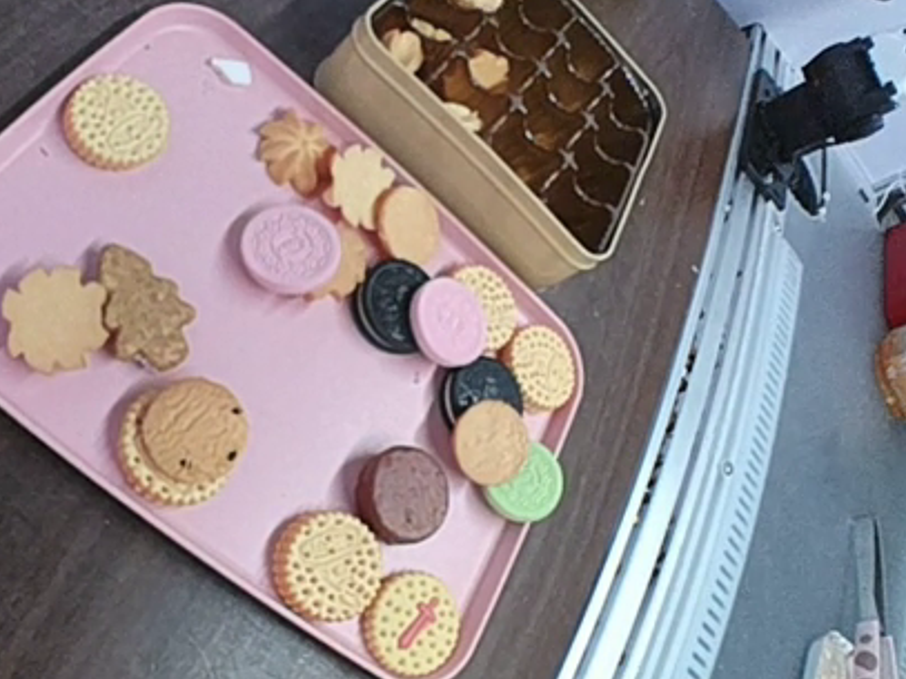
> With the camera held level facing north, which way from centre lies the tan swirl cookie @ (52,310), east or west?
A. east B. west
B
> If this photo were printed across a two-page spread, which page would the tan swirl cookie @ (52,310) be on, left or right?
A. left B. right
A
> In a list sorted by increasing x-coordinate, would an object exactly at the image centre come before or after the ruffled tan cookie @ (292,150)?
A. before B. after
B
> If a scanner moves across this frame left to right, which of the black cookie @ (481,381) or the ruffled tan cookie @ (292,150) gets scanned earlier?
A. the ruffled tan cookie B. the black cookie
A
